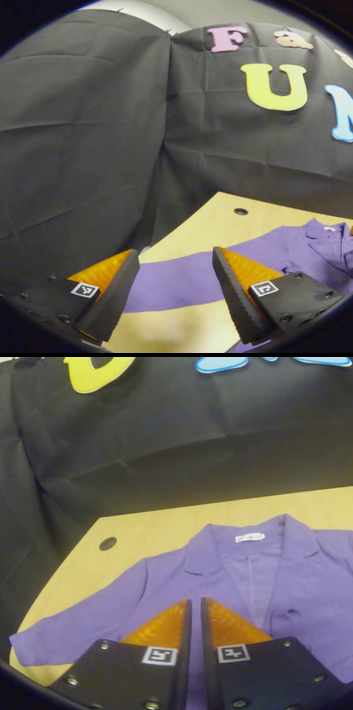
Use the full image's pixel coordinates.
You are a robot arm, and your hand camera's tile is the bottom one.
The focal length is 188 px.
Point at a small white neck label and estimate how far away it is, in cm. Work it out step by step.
Position in the image: (250, 537)
Edges: (234, 538), (265, 536)
Apparent span = sqrt((265 - 234)**2 + (538 - 536)**2) = 31 px
Physical span ~ 5.7 cm
Distance from the camera = focal length * physical span / apparent span = 188 * 5.7 / 31 = 34.6 cm
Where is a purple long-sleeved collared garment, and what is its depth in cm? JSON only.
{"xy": [315, 592], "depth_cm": 19.8}
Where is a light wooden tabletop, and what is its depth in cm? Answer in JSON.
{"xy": [345, 515], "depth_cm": 29.7}
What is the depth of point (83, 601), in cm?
27.5
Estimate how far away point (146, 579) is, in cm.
30.4
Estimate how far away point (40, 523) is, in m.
0.637
